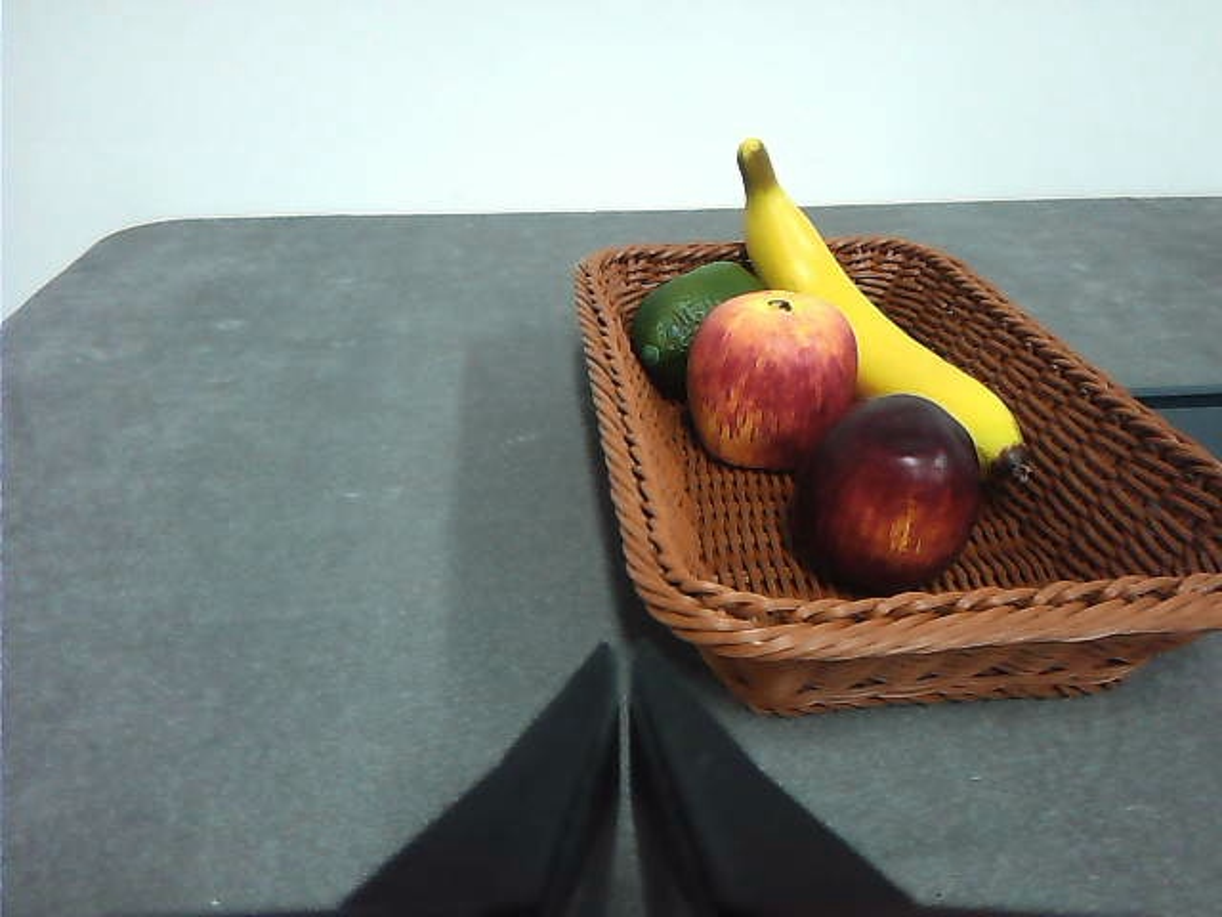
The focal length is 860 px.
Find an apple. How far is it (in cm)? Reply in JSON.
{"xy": [774, 352], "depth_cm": 33.2}
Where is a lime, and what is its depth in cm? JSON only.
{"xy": [669, 319], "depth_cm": 39.9}
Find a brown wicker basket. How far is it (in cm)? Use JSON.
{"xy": [1024, 631], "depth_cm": 22.1}
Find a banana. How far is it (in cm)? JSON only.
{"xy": [791, 256], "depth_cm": 41.4}
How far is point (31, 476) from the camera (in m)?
0.374
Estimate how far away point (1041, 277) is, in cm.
60.6
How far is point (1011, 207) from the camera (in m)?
0.754
